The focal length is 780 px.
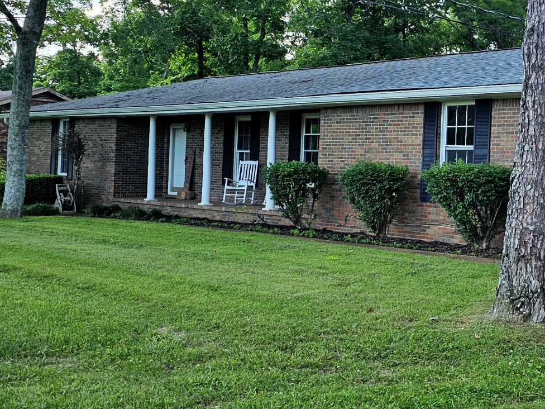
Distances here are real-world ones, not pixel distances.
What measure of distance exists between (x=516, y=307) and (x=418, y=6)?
23413 millimetres

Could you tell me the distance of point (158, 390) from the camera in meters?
4.70

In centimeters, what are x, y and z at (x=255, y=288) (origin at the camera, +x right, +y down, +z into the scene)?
(-17, 88, 835)

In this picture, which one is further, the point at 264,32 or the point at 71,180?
the point at 264,32

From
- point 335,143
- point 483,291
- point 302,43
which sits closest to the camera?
point 483,291

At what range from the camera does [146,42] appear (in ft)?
74.8

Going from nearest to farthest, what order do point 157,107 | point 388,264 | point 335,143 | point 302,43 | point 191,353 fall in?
1. point 191,353
2. point 388,264
3. point 335,143
4. point 157,107
5. point 302,43

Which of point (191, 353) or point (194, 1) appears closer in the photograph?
point (191, 353)

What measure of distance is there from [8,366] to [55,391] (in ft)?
2.51

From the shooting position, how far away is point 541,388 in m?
4.77

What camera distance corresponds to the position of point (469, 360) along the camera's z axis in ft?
17.9

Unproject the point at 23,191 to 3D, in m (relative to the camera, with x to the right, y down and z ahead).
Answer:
(-5.58, -0.30, 18.20)

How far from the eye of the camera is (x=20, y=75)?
59.1 ft

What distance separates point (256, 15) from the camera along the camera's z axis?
32241 mm

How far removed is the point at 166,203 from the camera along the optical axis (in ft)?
62.3

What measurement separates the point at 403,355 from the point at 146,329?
2.12 m

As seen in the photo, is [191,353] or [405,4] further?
[405,4]

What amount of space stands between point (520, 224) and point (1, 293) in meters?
4.99

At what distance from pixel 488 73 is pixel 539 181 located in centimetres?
707

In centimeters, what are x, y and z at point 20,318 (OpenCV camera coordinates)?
(-207, 94, 676)

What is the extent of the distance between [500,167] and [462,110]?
1.86 metres

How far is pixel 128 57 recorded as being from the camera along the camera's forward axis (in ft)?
102

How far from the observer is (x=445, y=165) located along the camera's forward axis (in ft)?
40.7
